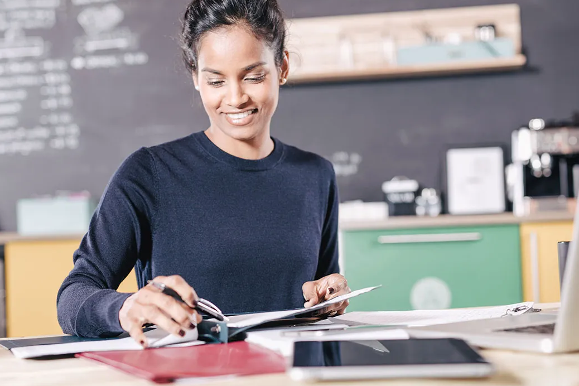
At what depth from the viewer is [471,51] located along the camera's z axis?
11.0ft

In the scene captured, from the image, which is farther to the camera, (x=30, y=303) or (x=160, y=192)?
(x=30, y=303)

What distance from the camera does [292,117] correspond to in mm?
3580

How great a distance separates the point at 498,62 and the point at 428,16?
414 millimetres

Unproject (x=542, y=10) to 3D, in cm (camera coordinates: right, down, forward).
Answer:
(122, -88, 350)

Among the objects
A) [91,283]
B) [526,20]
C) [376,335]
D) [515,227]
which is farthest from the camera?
[526,20]

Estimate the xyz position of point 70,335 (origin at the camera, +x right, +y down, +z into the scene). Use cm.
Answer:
(-33, 22, 110)

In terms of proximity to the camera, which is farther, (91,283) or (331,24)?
(331,24)

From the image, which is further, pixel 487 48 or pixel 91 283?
pixel 487 48

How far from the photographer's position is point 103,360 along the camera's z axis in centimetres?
81

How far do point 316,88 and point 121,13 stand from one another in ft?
3.48

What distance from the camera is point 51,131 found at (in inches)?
144

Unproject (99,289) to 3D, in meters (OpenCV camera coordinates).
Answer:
(-0.30, 0.15, 1.13)

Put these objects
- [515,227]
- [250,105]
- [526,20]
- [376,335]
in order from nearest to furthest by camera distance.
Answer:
[376,335] → [250,105] → [515,227] → [526,20]

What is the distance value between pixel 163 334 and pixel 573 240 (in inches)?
20.9

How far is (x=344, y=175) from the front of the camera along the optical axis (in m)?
3.56

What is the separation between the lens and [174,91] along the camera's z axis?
3.65m

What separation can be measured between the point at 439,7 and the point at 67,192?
2068 millimetres

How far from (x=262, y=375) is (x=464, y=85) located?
3.05 metres

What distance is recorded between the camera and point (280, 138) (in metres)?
3.61

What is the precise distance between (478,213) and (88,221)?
1795 millimetres

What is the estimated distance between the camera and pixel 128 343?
0.93 meters

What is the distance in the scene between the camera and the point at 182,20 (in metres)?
1.58
